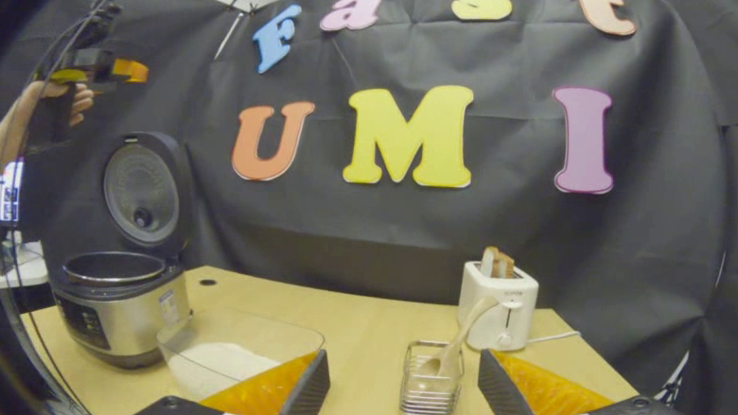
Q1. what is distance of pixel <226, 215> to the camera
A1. 102.7 centimeters.

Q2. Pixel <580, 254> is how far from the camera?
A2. 64.4 centimeters.

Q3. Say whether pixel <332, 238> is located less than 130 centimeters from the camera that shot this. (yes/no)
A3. Yes.

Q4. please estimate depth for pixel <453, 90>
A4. 77.6 centimeters.

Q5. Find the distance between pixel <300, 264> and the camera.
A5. 91.9 centimeters.

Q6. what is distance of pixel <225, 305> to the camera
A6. 70.1 centimeters.

